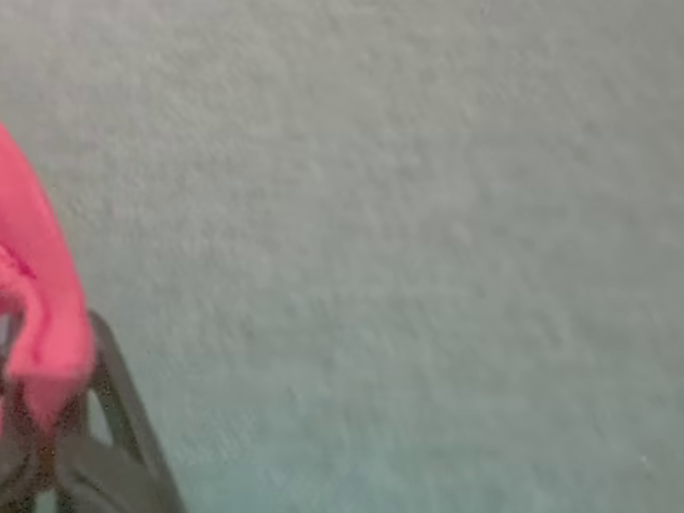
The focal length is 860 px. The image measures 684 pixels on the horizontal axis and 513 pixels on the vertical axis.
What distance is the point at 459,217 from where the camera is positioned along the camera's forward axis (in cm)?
18.0

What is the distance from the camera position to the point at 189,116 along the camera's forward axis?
182mm

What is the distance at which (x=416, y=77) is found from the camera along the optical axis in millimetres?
206

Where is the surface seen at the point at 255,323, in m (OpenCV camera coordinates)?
(-0.015, 0.012, 0.153)

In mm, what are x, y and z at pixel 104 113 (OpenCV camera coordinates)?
(-48, -31, 178)

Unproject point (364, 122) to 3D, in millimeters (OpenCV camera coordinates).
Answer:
(4, -28, 193)

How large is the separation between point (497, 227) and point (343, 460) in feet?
0.198

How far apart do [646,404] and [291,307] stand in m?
0.058

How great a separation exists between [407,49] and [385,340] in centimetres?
8.3

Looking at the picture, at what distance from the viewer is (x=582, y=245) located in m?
0.183

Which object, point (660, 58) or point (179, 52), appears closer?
point (179, 52)

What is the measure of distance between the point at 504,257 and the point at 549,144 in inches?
1.39

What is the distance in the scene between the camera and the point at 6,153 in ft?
0.460

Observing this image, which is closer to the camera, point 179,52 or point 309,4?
point 179,52

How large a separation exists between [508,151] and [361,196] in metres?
0.035

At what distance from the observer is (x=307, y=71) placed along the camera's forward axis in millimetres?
199

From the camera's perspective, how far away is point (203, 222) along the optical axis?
0.165m

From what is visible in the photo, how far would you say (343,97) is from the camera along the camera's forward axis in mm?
196

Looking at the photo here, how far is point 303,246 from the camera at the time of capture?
6.55 inches

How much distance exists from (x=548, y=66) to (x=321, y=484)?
0.395 feet
